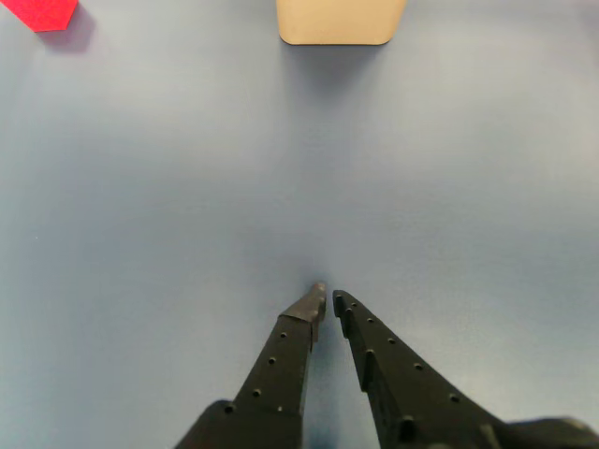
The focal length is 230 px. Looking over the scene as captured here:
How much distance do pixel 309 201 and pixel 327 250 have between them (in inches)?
1.16

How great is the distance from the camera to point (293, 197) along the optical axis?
13.3cm

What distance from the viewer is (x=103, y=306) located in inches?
5.03

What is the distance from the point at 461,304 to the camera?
12.0cm

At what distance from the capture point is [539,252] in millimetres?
122

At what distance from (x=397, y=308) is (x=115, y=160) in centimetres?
18.6

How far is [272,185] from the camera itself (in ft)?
0.443

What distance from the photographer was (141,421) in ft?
0.384

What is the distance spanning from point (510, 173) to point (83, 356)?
10.14 inches

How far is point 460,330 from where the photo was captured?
0.118 metres

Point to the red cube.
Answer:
(42, 14)

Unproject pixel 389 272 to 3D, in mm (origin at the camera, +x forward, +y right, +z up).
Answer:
(124, 52, -26)

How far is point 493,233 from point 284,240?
114mm

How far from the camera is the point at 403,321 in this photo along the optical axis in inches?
4.71

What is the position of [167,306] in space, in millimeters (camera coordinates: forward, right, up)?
(126, -69, -45)
